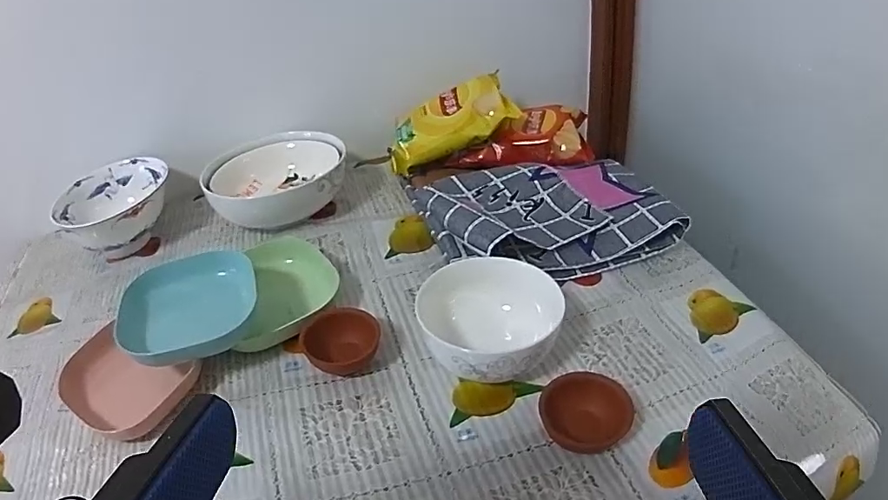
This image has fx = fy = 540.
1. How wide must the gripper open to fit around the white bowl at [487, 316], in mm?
That'd be about 120 mm.
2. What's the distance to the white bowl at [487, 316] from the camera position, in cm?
Maybe 48.8 cm.
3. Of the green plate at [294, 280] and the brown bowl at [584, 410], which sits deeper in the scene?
The green plate is farther.
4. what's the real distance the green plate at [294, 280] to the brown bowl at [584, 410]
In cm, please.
The distance is about 33.3 cm.
